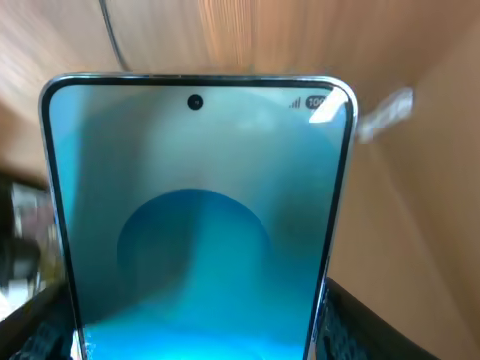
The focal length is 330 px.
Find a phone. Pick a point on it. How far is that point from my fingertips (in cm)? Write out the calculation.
Where the fingertips would meet: pixel (194, 295), depth ≈ 9.5 cm
Phone: pixel (198, 159), depth ≈ 7.5 cm
Ahead = object depth - fingertip depth = 7.5 - 9.5 = -2.0 cm
Right of the fingertips ≈ 0.1 cm
Down from the fingertips ≈ -3.9 cm
Total distance = sqrt(ahead^2 + right^2 + down^2) = sqrt((-2.0)^2 + 0.1^2 + (-3.9)^2) = 4.4 cm
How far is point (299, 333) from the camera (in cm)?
9.0
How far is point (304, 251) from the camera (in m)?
0.082
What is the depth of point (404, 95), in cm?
68.5
